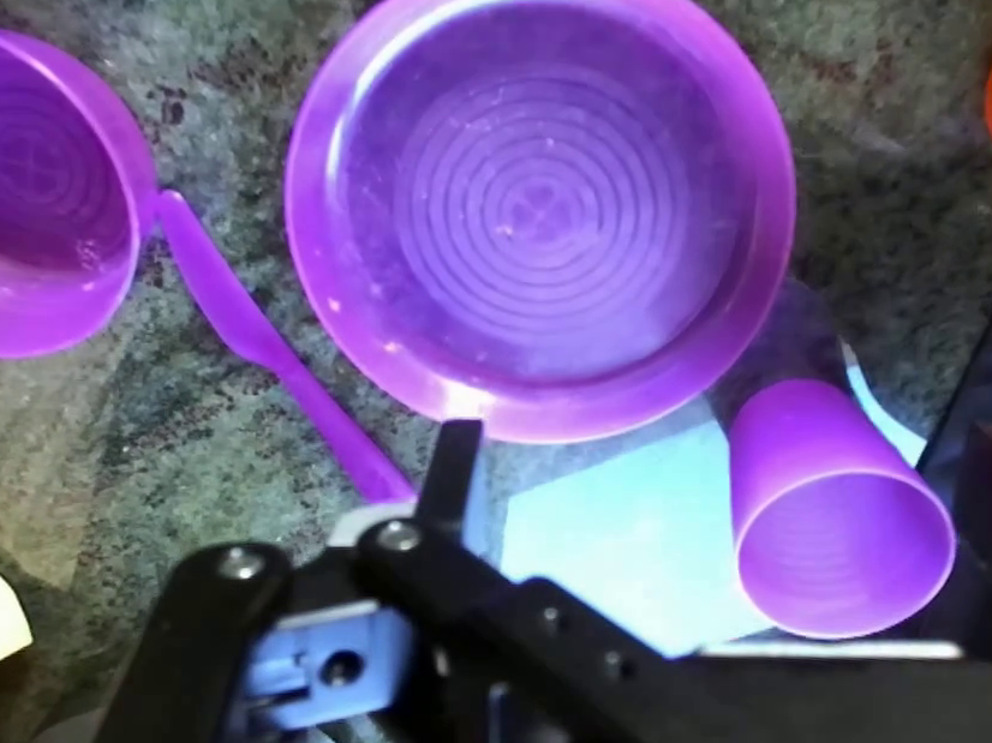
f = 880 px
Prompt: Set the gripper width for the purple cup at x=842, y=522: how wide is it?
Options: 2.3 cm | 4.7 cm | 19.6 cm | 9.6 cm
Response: 9.6 cm

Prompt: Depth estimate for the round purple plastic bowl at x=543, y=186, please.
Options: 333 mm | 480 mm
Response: 333 mm

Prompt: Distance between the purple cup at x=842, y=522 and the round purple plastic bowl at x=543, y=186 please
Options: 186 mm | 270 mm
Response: 186 mm

